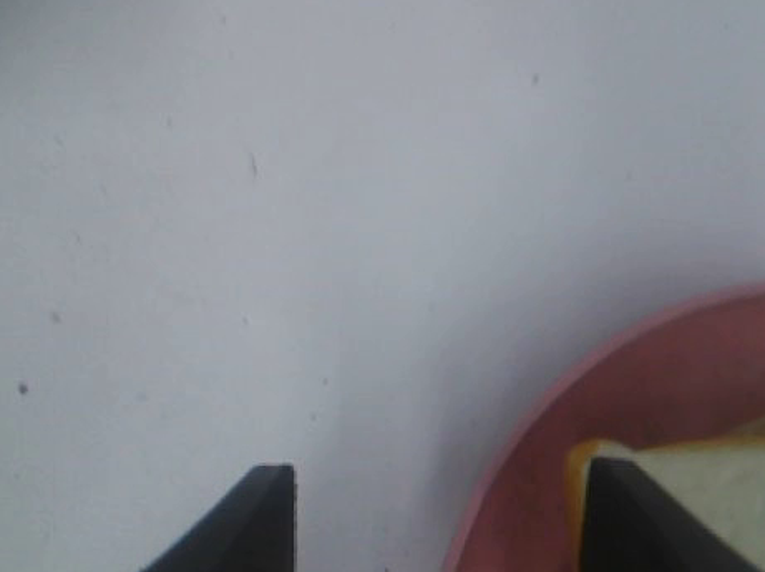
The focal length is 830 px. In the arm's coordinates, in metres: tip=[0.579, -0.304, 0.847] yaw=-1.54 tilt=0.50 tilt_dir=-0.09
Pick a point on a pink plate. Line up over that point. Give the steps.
Pink plate: pixel (727, 358)
Going straight down, the gripper lands at: (401, 471)
Error right in the picture ≈ 0.081 m
Error up in the picture ≈ 0.030 m
Picture right, in the arm's axes = (cos(yaw), sin(yaw)) = (cos(-1.54), sin(-1.54)) = (0.031, -1.000)
Picture up, in the arm's axes = (-sin(yaw), cos(yaw)) = (1.000, 0.031)
Move = error right · picture right + error up · picture up = 0.081 · (0.031, -1.000) + 0.030 · (1.000, 0.031) = (0.033, -0.080) m
Goal = tip + move = (0.579, -0.304) + (0.033, -0.080) = (0.612, -0.384) m
Length of the move = √(0.033² + (-0.080)²) = 0.087 m
Lined up before moving (within 0.02 m)? 0.087 ≥ 0.02, so no
